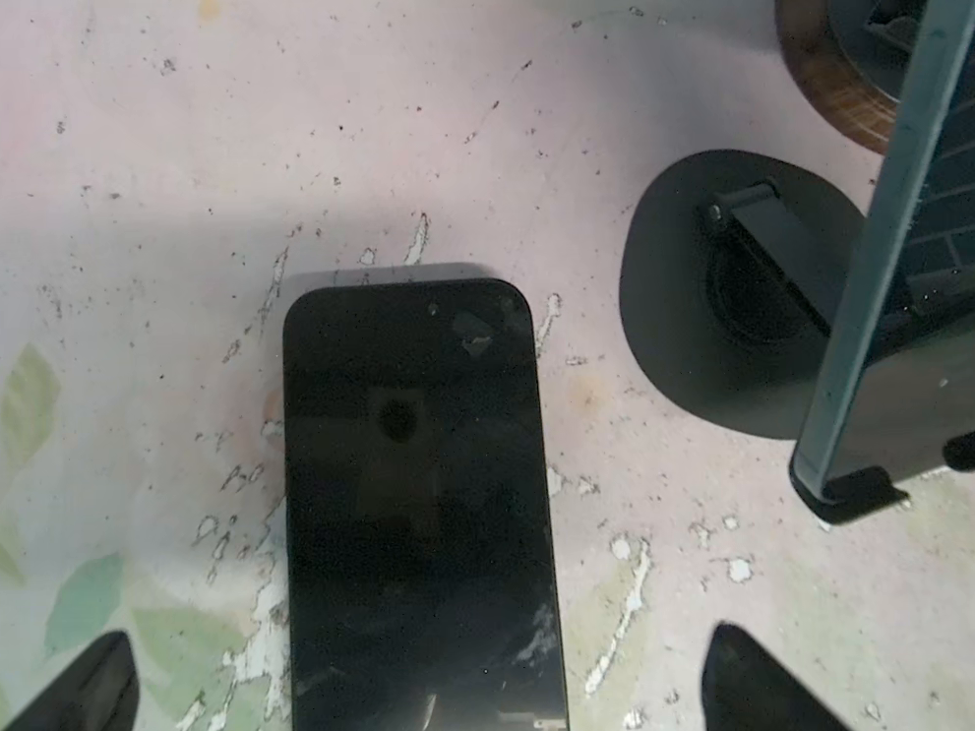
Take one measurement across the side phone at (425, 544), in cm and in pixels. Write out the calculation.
Real size ≈ 7.2 cm
Opposite edges: (286, 549), (552, 541)
Apparent size = √((552 − 286)² + (549 − 541)²) = 266 px
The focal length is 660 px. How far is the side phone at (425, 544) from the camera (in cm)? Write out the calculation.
Distance = focal length × real size ÷ apparent size = 660 × 7.2 ÷ 266 = 17.9 cm
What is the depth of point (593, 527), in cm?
19.0
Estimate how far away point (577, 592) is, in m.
0.187
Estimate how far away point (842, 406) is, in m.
0.135
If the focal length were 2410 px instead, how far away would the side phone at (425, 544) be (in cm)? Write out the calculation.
Distance = focal length × real size ÷ apparent size = 2410 × 7.2 ÷ 266 = 65.2 cm
